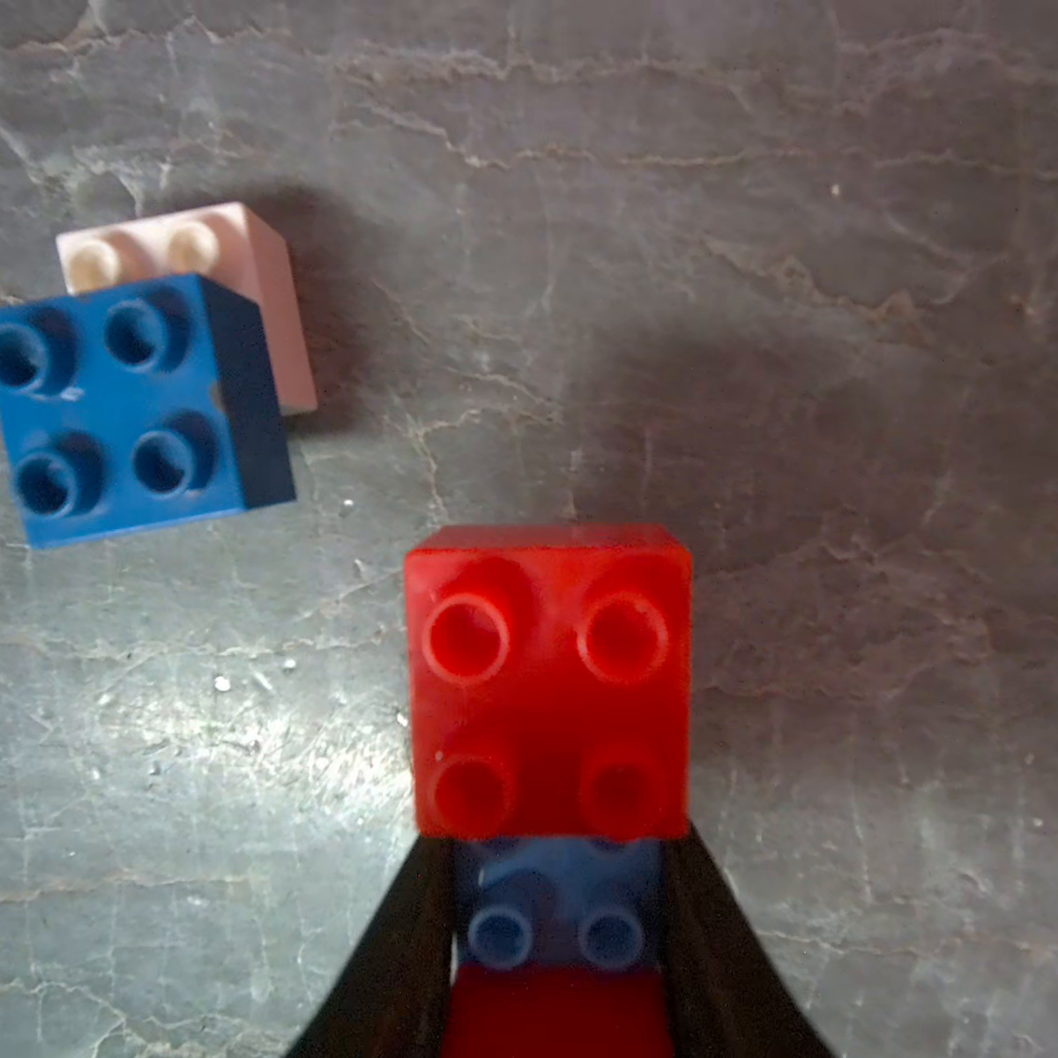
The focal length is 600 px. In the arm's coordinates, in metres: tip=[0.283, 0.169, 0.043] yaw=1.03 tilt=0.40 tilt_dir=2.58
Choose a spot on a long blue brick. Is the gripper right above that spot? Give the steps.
Long blue brick: pixel (558, 917)
Spot straight below the gripper: (545, 857)
Error right in the image ≈ 0.002 m
Error up in the image ≈ 0.001 m
Image right, in the arm's axes = (cos(yaw), sin(yaw)) = (cos(1.03), sin(1.03)) = (0.515, 0.857)
Image up, in the arm's axes = (-sin(yaw), cos(yaw)) = (-0.857, 0.515)
Move = error right × image right + error up × image up = 0.002 × (0.515, 0.857) + 0.001 × (-0.857, 0.515) = (0.000, 0.002) m
Target = tip + move = (0.283, 0.169) + (0.000, 0.002) = (0.283, 0.171) m
Length of the move = √(0.000² + 0.002²) = 0.002 m
Lined up (within 0.02 m)? 0.002 < 0.02, so yes
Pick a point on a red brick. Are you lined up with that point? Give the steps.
Red brick: pixel (550, 680)
Spot straight below the gripper: (545, 857)
Error right in the image ≈ 0.001 m
Error up in the image ≈ 0.036 m
Image right, in the arm's axes = (cos(yaw), sin(yaw)) = (cos(1.03), sin(1.03)) = (0.515, 0.857)
Image up, in the arm's axes = (-sin(yaw), cos(yaw)) = (-0.857, 0.515)
Move = error right × image right + error up × image up = 0.001 × (0.515, 0.857) + 0.036 × (-0.857, 0.515) = (-0.030, 0.019) m
Target = tip + move = (0.283, 0.169) + (-0.030, 0.019) = (0.253, 0.188) m
Length of the move = √((-0.030)² + 0.019²) = 0.036 m
Lined up (within 0.02 m)? 0.036 ≥ 0.02, so no
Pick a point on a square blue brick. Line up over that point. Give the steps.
Square blue brick: pixel (130, 413)
Spot straight below the gripper: (545, 857)
Error right in the image ≈ -0.059 m
Error up in the image ≈ 0.065 m
Image right, in the arm's axes = (cos(yaw), sin(yaw)) = (cos(1.03), sin(1.03)) = (0.515, 0.857)
Image up, in the arm's axes = (-sin(yaw), cos(yaw)) = (-0.857, 0.515)
Move = error right × image right + error up × image up = -0.059 × (0.515, 0.857) + 0.065 × (-0.857, 0.515) = (-0.086, -0.017) m
Target = tip + move = (0.283, 0.169) + (-0.086, -0.017) = (0.197, 0.152) m
Length of the move = √((-0.086)² + (-0.017)²) = 0.088 m
Lined up to begin with (within 0.02 m)? 0.088 ≥ 0.02, so no
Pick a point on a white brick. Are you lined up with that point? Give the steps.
White brick: pixel (264, 275)
Spot straight below the gripper: (545, 857)
Error right in the image ≈ -0.049 m
Error up in the image ≈ 0.090 m
Image right, in the arm's axes = (cos(yaw), sin(yaw)) = (cos(1.03), sin(1.03)) = (0.515, 0.857)
Image up, in the arm's axes = (-sin(yaw), cos(yaw)) = (-0.857, 0.515)
Move = error right × image right + error up × image up = -0.049 × (0.515, 0.857) + 0.090 × (-0.857, 0.515) = (-0.102, 0.004) m
Target = tip + move = (0.283, 0.169) + (-0.102, 0.004) = (0.181, 0.173) m
Length of the move = √((-0.102)² + 0.004²) = 0.102 m
Lined up (within 0.02 m)? 0.102 ≥ 0.02, so no
